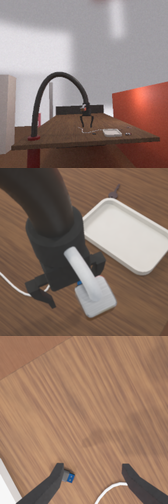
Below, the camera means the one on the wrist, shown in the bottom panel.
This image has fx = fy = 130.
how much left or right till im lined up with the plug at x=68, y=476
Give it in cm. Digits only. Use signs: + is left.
3
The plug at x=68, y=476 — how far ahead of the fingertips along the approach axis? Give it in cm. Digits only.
5
